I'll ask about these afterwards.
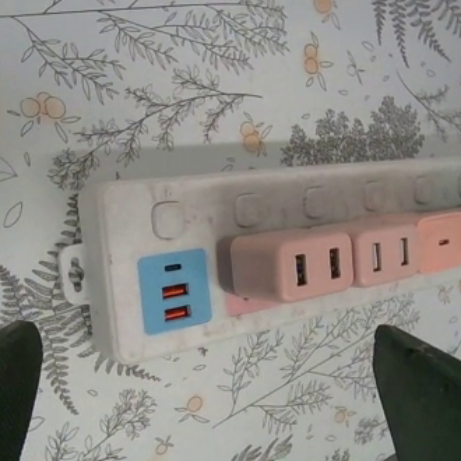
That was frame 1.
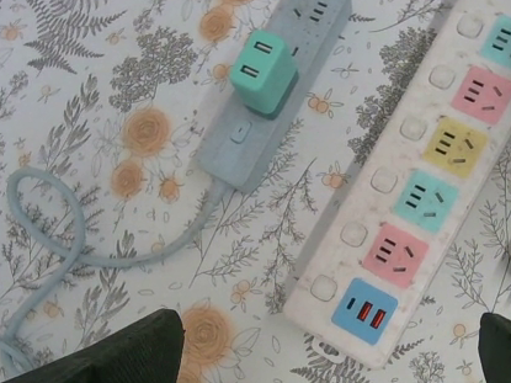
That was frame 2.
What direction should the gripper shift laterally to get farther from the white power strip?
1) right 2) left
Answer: 2
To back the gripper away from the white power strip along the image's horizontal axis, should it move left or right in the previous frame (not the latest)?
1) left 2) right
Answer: 2
